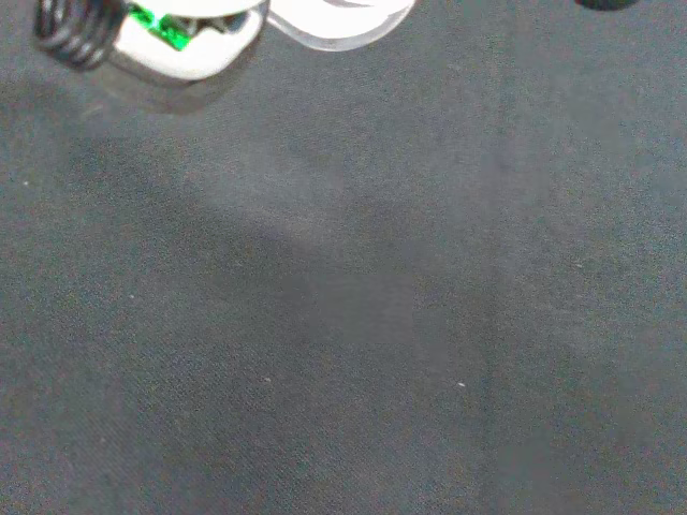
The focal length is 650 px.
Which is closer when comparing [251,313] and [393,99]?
[251,313]

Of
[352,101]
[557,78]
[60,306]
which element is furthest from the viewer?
[557,78]

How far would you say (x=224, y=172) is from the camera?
0.180 metres

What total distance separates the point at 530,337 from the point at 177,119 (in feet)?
0.385

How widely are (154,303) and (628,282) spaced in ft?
0.471

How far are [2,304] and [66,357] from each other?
0.062ft

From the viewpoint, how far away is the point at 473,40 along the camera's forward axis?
0.739 feet

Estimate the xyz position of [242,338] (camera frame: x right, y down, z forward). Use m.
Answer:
(-0.026, 0.020, 0.165)

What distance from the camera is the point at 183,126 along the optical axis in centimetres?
18.1

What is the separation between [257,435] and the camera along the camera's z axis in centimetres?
15.8

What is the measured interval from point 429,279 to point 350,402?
43 millimetres

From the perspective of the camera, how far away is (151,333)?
0.159m

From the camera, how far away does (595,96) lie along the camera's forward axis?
0.765 ft

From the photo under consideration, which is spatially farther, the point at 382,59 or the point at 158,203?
the point at 382,59

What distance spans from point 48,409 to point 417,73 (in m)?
0.145

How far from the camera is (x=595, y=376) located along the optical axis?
0.192 meters

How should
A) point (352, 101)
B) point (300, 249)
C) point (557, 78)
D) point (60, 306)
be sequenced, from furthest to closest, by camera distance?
point (557, 78), point (352, 101), point (300, 249), point (60, 306)

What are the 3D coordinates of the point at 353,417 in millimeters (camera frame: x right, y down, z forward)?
(2, 41, 166)

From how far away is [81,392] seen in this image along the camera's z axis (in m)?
0.150

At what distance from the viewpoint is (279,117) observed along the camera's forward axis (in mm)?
191

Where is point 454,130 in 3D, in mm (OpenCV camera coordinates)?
(34, -41, 209)

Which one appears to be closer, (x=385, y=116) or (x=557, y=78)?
(x=385, y=116)

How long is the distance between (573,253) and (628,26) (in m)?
0.105
